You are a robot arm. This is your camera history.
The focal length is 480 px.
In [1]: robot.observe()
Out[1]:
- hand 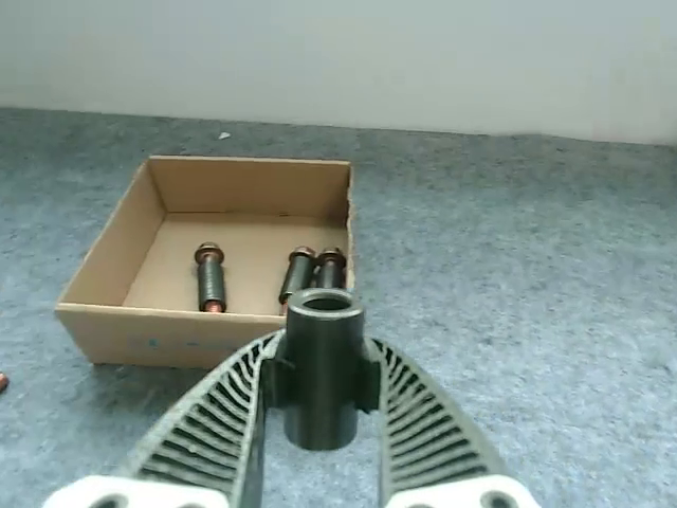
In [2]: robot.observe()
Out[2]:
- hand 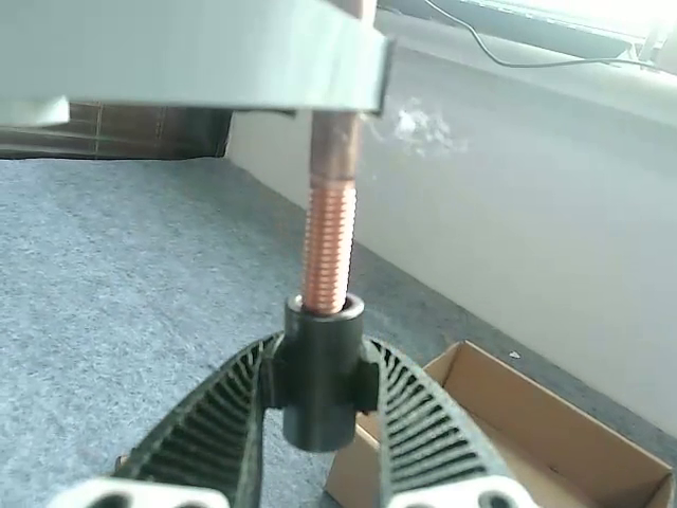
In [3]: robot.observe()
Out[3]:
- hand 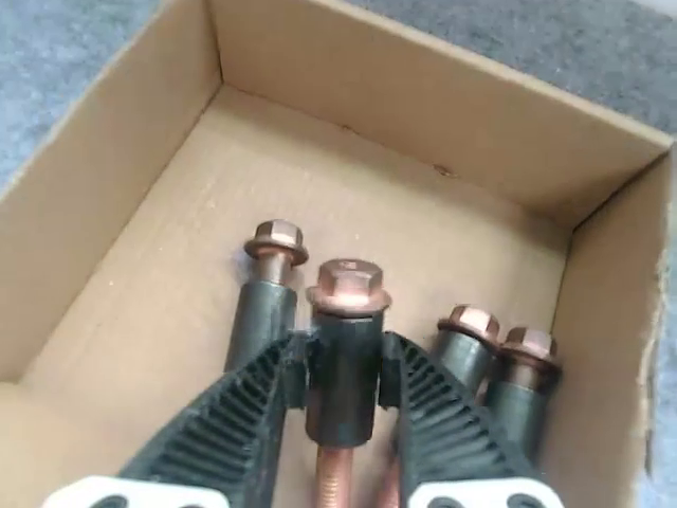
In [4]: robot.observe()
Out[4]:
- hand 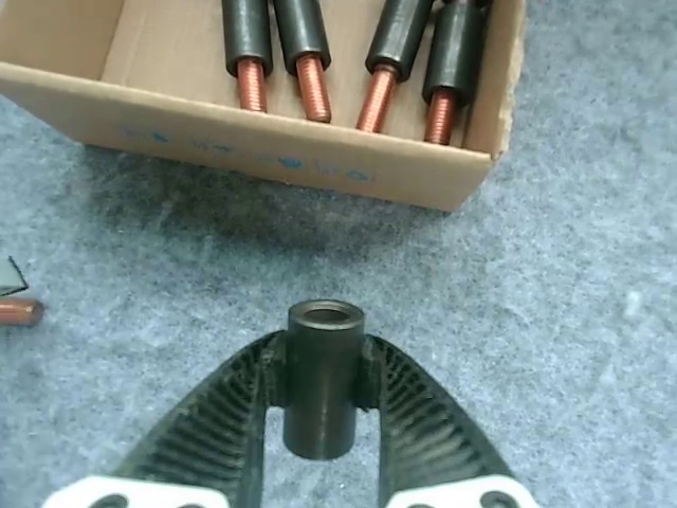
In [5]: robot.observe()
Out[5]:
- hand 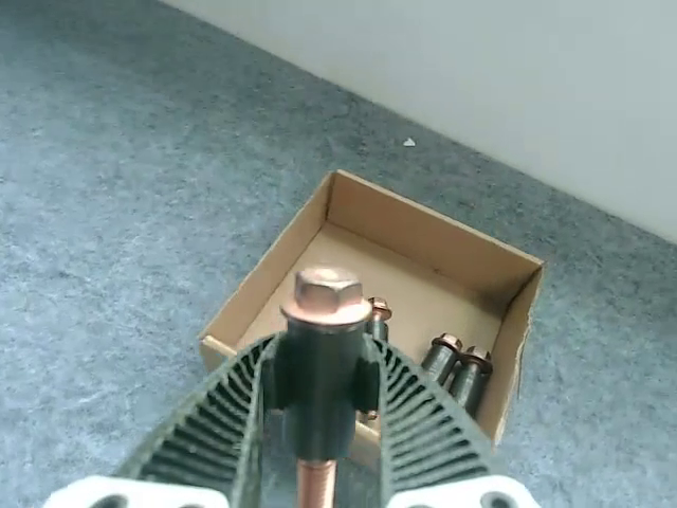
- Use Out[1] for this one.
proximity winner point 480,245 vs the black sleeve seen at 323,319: the black sleeve seen at 323,319
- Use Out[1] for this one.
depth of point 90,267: 28.3 centimeters
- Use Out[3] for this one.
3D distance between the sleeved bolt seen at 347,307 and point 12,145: 14.5 centimeters
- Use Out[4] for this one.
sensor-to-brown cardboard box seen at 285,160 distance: 15.8 centimeters
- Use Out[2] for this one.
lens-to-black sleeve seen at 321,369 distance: 10.7 centimeters
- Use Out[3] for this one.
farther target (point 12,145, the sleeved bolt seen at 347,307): point 12,145
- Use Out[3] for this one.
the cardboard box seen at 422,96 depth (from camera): 15.7 centimeters
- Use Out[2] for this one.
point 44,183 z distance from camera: 52.9 centimeters
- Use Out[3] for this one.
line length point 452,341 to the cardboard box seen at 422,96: 7.9 centimeters
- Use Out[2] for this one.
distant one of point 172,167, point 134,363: point 172,167
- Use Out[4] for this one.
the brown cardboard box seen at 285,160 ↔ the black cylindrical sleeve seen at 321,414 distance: 8.3 centimeters
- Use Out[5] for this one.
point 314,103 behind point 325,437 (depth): 33.4 centimeters
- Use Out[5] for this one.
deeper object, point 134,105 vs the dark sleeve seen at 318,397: point 134,105
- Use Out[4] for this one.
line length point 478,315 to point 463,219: 3.7 centimeters
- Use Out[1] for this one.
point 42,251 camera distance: 35.7 centimeters
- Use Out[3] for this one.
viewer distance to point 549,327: 16.6 centimeters
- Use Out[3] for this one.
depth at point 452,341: 14.2 centimeters
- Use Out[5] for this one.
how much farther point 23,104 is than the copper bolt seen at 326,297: 29.1 centimeters
